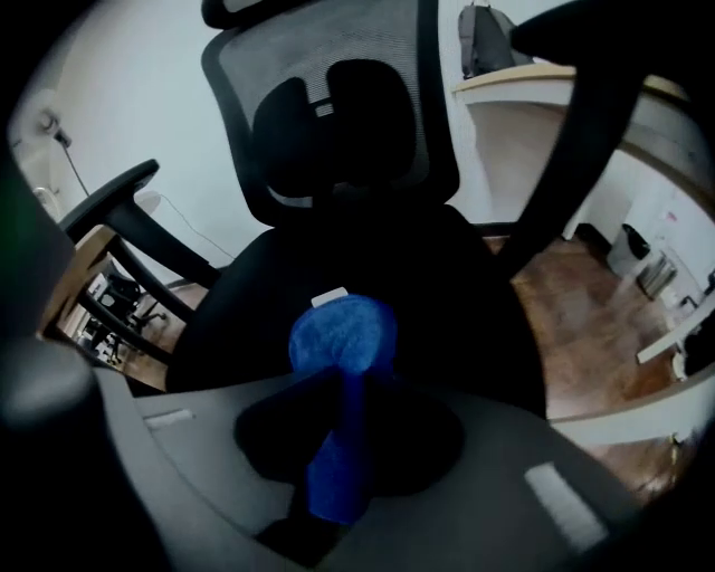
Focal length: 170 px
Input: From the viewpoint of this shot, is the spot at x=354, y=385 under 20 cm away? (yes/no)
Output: yes
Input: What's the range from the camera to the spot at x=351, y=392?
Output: about 9.7 cm
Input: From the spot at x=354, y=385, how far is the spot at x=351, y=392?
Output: about 0.5 cm
